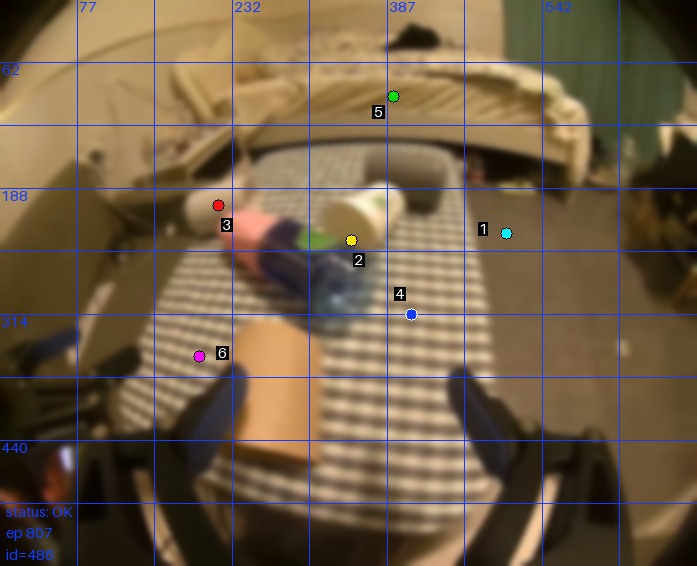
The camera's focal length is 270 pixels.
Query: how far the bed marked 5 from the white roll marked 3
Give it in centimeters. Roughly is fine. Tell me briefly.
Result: 105 centimeters
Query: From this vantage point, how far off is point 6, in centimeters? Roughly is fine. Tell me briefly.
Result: Depth: 24 centimeters.
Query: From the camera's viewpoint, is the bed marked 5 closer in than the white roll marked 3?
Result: No.
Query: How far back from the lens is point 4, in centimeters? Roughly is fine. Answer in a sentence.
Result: Its depth is about 25 centimeters.
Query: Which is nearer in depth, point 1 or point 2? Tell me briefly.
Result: Point 2.
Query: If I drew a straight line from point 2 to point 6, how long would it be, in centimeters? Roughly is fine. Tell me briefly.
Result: Around 20 centimeters.
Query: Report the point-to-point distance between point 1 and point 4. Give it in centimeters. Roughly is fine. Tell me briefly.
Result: Looks like 101 centimeters.
